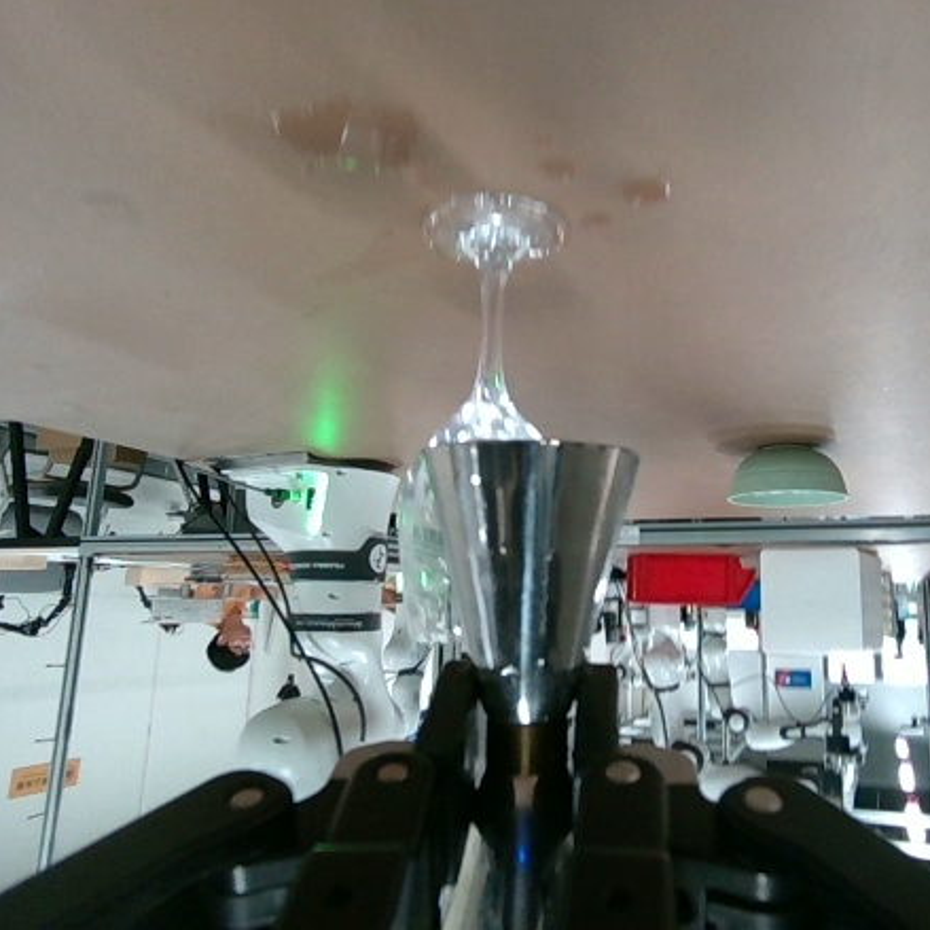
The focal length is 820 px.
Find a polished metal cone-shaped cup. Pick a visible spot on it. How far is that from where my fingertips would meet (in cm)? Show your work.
Where the fingertips would meet: pixel (527, 741), depth ≈ 16.4 cm
Polished metal cone-shaped cup: pixel (532, 511), depth ≈ 14.1 cm
Ahead = object depth − fingertip depth = 14.1 − 16.4 = -2.3 cm
Right of the fingertips ≈ 0.2 cm
Down from the fingertips ≈ -4.8 cm
Straight-line distance = √(ahead² + right² + down²) = √((-2.3)² + 0.2² + (-4.8)²) = 5.3 cm
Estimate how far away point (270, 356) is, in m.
0.611
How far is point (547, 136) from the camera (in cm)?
32.4
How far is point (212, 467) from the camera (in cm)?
107.0
